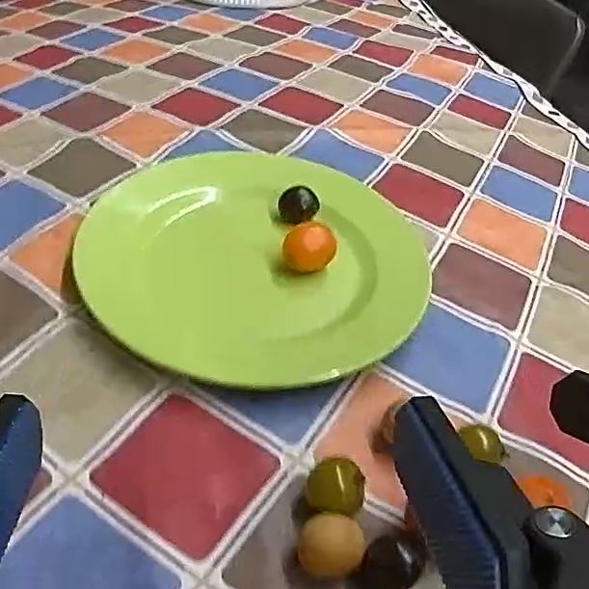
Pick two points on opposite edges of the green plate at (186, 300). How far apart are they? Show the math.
True span: about 21.8 cm
Edges: (69, 271), (431, 271)
Apparent span = 431 - 69 = 362 px
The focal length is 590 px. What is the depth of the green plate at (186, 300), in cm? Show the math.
Depth = focal length * true span / apparent span = 590 * 21.8 / 362 = 35.5 cm
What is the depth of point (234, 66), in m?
0.647
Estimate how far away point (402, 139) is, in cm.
53.0
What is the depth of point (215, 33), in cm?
74.2
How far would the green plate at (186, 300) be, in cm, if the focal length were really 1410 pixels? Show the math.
Depth = focal length * true span / apparent span = 1410 * 21.8 / 362 = 84.9 cm
